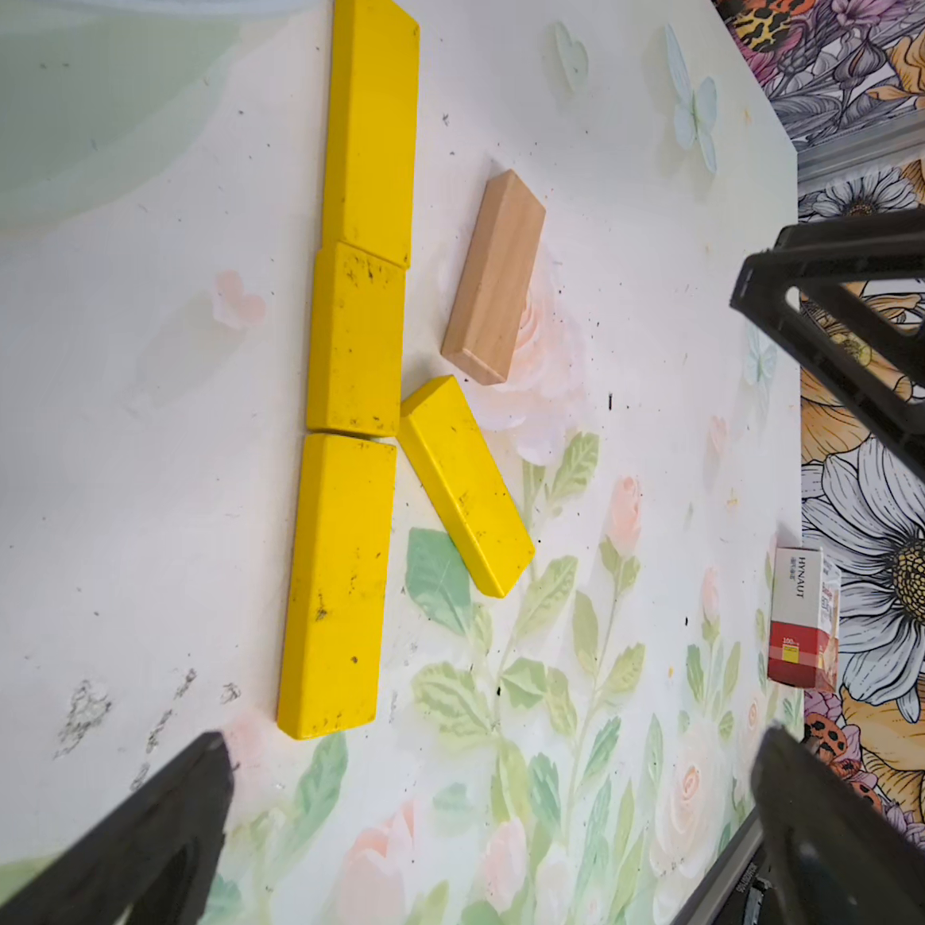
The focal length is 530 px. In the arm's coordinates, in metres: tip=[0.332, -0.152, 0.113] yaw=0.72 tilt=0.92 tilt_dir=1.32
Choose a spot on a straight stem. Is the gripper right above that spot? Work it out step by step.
Straight stem: pixel (351, 346)
Where the gripper would land: (258, 638)
Offset right in the picture ≈ 0.027 m
Offset up in the picture ≈ 0.087 m
Picture right, in the arm's axes = (cos(yaw), sin(yaw)) = (cos(0.72), sin(0.72)) = (0.752, 0.659)
Picture up, in the arm's axes = (-sin(yaw), cos(yaw)) = (-0.659, 0.752)
Move = offset right · picture right + offset up · picture up = 0.027 · (0.752, 0.659) + 0.087 · (-0.659, 0.752) = (-0.037, 0.083) m
New position = tip + move = (0.332, -0.152) + (-0.037, 0.083) = (0.295, -0.069) m
Distance to move = √((-0.037)² + 0.083²) = 0.091 m
Lined up (within 0.02 m)? 0.091 ≥ 0.02, so no
